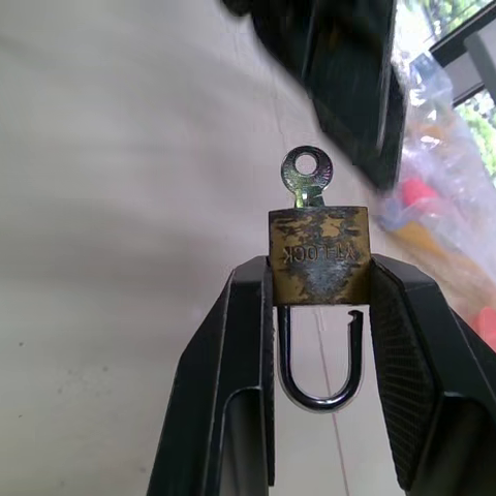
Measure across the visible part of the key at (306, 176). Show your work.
Physical span ≈ 1.4 cm
Endpoints: (281, 176), (332, 176)
Span in pixels = 332 − 281 = 51 px
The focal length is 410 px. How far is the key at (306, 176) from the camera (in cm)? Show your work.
Depth = focal length × physical span / span in pixels = 410 × 1.4 / 51 = 11.3 cm
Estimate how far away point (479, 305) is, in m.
0.44
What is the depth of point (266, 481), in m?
0.07
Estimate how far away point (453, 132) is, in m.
0.46
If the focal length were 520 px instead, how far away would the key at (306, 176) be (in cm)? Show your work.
Depth = focal length × physical span / span in pixels = 520 × 1.4 / 51 = 14.3 cm
